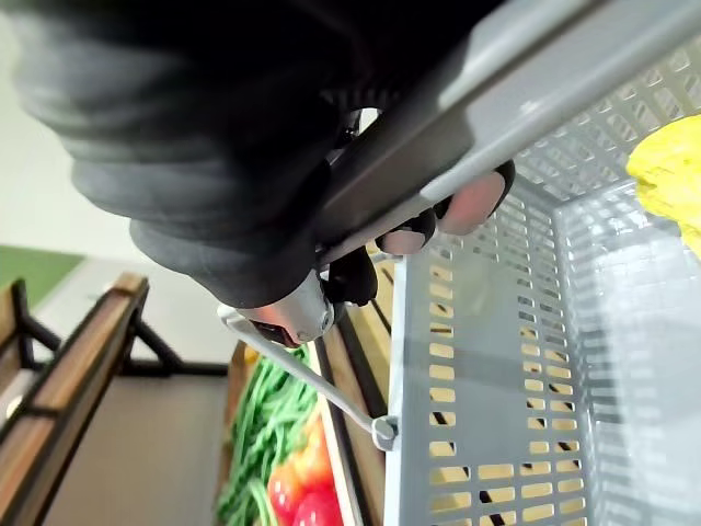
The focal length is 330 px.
Query: What's the depth of pixel column 643, row 266 in this frame?
Result: 0.264 m
Query: Please determine how far apart pixel column 533, row 359 and pixel column 349, row 186 are.
Result: 0.276 m
Query: Find the distance between pixel column 349, row 186 and the camera.
Result: 0.082 m
